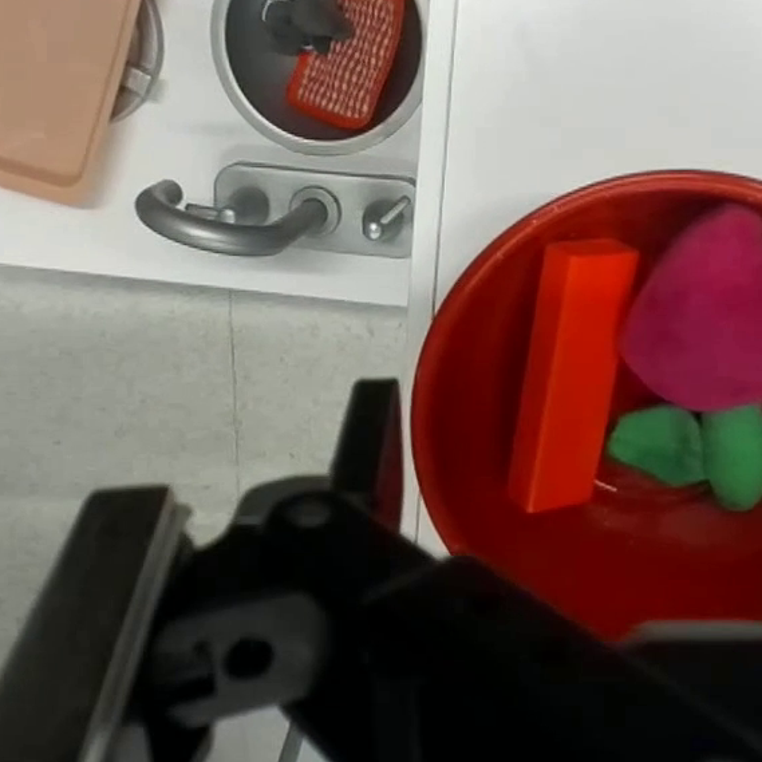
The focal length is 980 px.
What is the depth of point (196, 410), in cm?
126.2
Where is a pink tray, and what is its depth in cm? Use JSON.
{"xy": [27, 27], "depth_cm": 69.2}
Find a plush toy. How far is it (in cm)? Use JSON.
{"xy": [729, 342], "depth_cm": 30.3}
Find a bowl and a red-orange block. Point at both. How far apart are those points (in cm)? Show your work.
Bowl: at (711, 579), depth ≈ 31.9 cm
Red-orange block: at (569, 376), depth ≈ 31.8 cm
Offset in the image plane ≈ 8.0 cm
Depth offset = 31.9 − 31.8 = 0.1 cm
Straight-line distance = √(offset in the image plane² + depth offset²) = √(8.0² + 0.1²) = 8.0 cm
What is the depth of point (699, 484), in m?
0.35
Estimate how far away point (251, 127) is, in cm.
72.4
